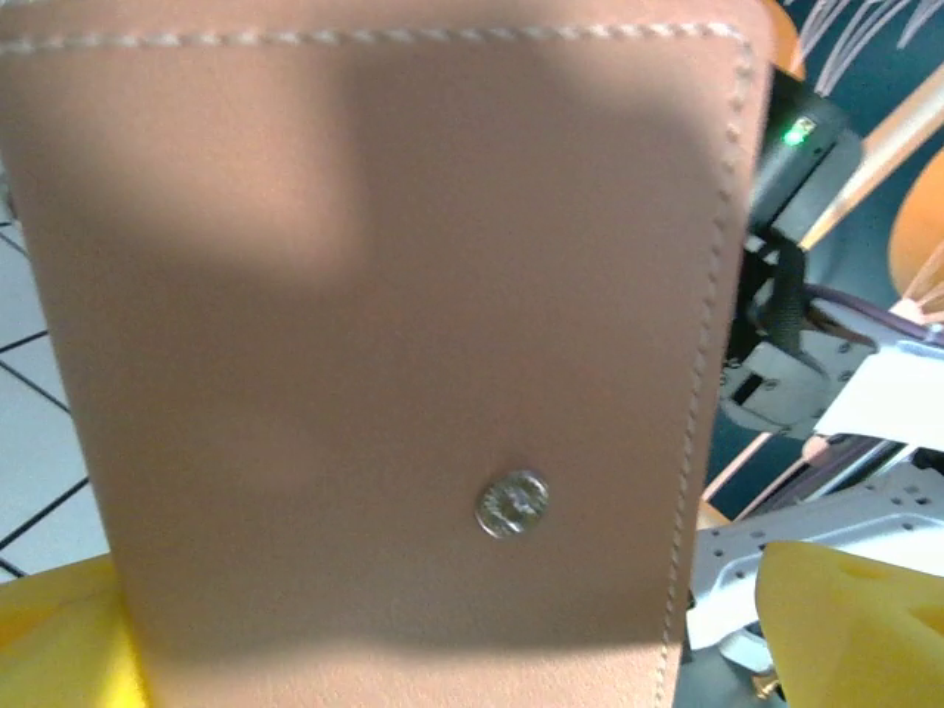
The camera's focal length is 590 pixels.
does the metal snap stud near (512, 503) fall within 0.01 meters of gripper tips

No.

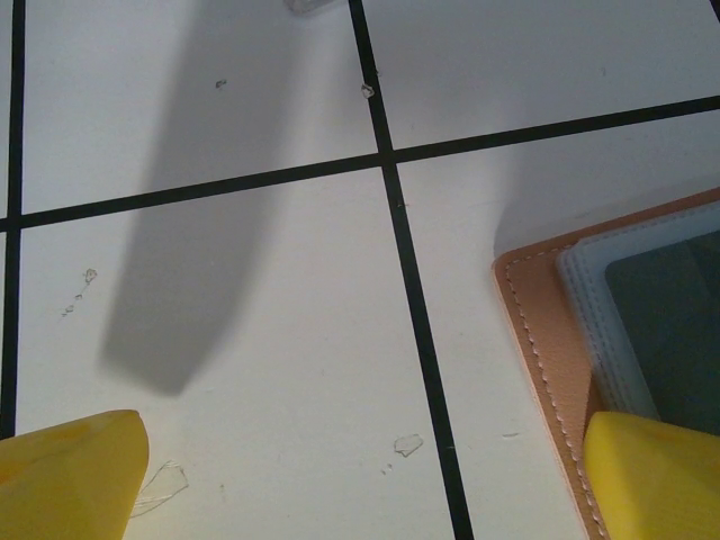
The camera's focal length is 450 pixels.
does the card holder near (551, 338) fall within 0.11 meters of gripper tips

Yes.

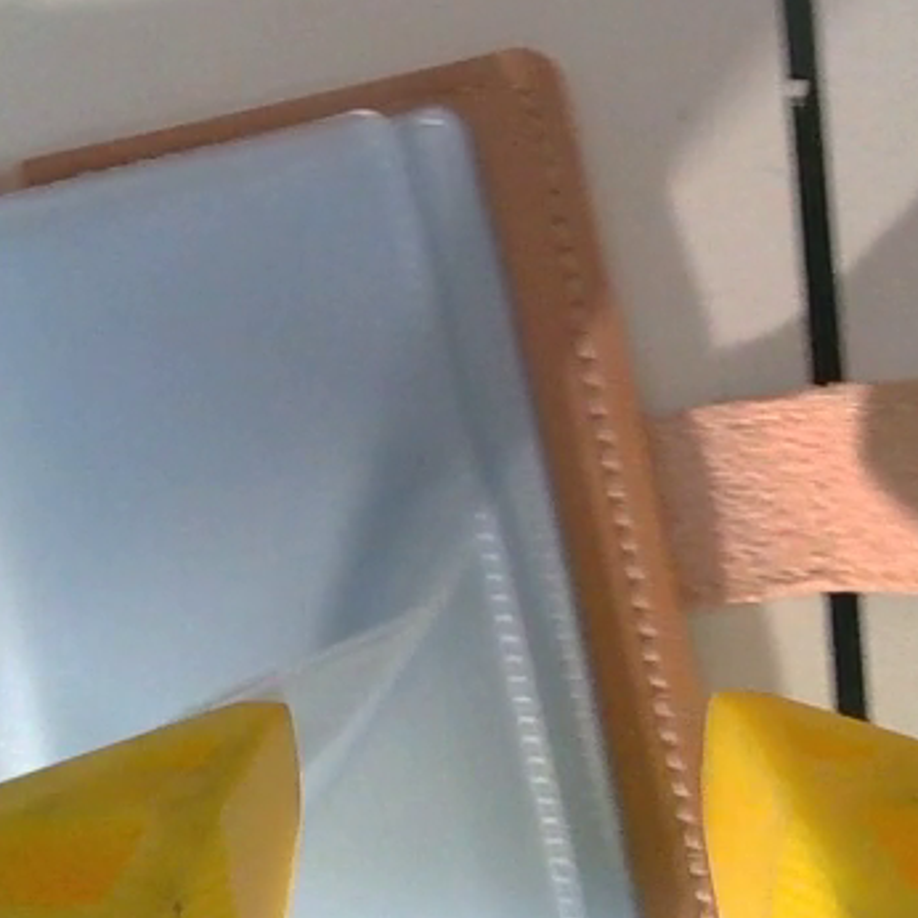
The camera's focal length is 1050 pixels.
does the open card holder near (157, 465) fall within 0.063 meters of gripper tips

Yes.

